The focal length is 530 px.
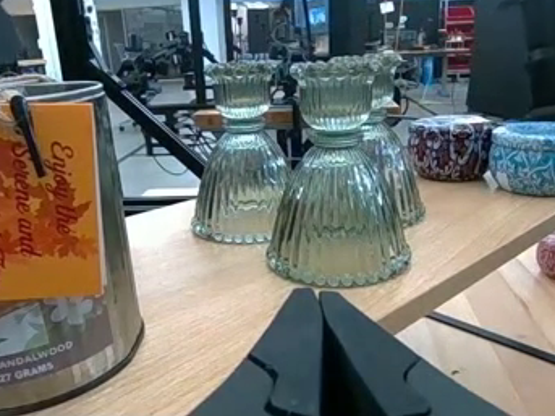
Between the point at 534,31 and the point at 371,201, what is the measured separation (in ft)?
1.282

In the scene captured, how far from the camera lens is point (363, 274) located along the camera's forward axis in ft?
0.761

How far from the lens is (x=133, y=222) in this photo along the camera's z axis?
325 mm

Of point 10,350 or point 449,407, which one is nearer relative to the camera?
point 449,407

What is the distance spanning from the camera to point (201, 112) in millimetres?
2084

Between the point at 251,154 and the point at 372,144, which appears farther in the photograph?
the point at 251,154

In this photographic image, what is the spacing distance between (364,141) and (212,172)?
0.309 ft

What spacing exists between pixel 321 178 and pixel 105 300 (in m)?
0.111

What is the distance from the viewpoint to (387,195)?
0.246m

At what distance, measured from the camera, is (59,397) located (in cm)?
15.5

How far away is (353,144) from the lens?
0.792ft

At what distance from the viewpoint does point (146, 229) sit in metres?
0.314

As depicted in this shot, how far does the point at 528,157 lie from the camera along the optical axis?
332 millimetres

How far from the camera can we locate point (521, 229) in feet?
0.935

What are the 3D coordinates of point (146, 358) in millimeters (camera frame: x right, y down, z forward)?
(-45, 52, 180)

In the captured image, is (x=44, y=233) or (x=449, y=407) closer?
(x=449, y=407)

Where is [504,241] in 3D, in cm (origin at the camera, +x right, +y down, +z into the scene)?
(11.6, 1.8, 26.9)

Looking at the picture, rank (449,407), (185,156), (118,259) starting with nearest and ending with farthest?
(449,407), (118,259), (185,156)

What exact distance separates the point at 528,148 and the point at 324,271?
17.9 centimetres

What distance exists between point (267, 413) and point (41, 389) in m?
0.119

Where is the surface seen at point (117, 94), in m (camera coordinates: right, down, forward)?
(-0.232, -0.163, 0.765)

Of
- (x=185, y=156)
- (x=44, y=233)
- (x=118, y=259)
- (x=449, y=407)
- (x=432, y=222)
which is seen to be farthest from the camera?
(x=185, y=156)
